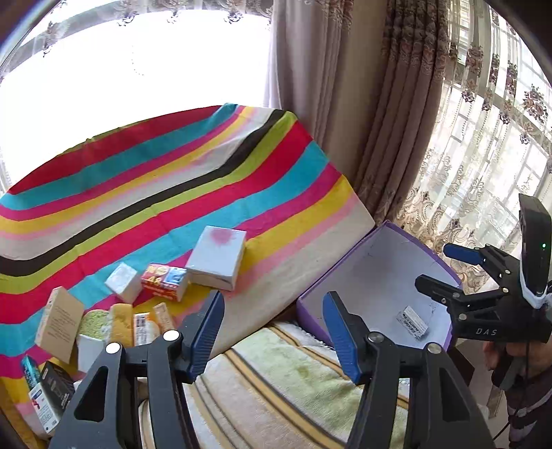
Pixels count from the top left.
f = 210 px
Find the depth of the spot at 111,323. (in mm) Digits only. 163
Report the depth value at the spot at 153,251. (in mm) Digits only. 313
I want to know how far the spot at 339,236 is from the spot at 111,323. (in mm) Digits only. 377
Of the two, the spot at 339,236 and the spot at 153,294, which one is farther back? spot at 339,236
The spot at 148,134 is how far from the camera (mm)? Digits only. 494
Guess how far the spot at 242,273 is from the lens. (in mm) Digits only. 302
